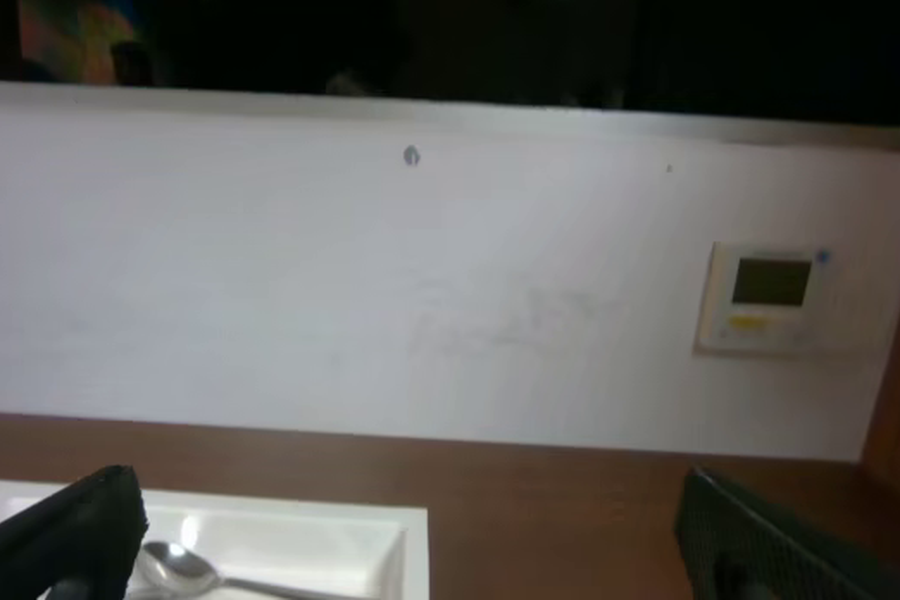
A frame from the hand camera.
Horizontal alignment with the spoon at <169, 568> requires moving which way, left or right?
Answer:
left
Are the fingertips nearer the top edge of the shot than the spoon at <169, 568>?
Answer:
yes
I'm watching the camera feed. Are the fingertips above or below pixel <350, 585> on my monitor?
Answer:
above
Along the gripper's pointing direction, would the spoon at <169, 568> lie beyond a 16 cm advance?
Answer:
yes
